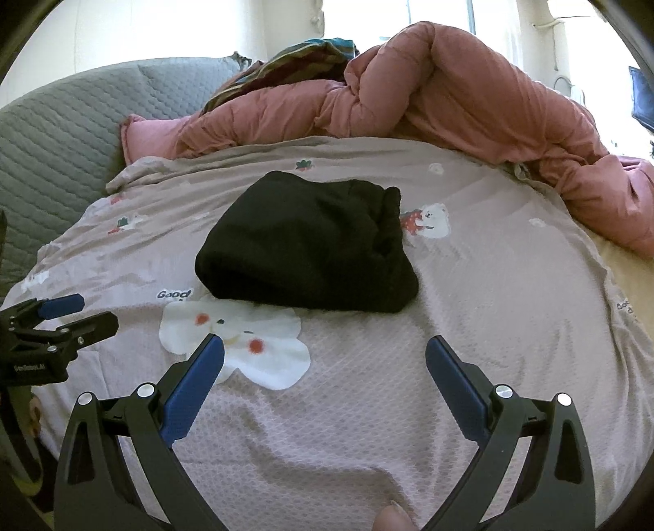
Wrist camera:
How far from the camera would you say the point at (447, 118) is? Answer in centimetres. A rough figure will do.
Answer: Approx. 48 centimetres
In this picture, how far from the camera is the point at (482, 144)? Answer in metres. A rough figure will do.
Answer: Approx. 0.45 metres
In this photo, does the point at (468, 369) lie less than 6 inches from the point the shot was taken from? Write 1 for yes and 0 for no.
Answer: 1
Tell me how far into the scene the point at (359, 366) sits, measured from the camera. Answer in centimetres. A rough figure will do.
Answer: Approx. 17 centimetres
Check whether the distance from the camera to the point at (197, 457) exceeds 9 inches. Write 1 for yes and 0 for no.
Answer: 0
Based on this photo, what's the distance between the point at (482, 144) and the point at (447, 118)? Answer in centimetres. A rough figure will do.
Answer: Approx. 11 centimetres
